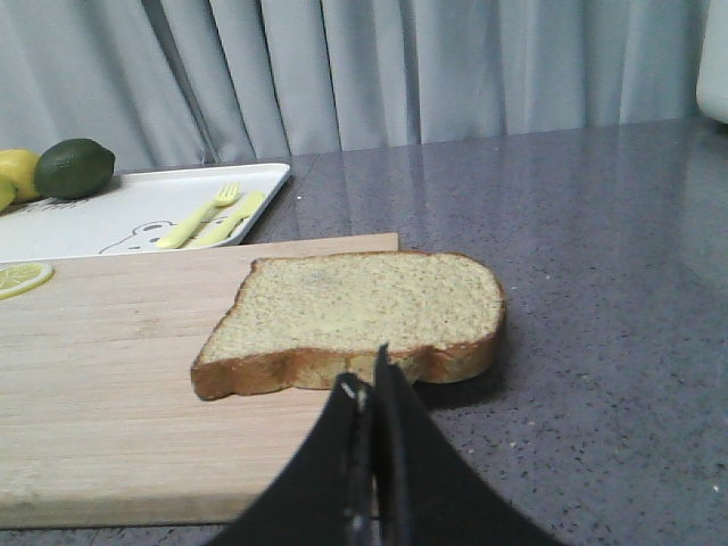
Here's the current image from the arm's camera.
Give the fingertip-relative position of the cutting board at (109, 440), gripper frame. A rough figure will do. Answer in a sentence.
That's 11 centimetres to the left, 8 centimetres down and 9 centimetres forward.
Along the gripper's forward direction, how far do the fingertips have left to the bread? A rough figure will do. Tell me briefly.
Around 14 centimetres forward.
I need to center on the bread. Shift left or right? Tell me briefly.
I'd say left.
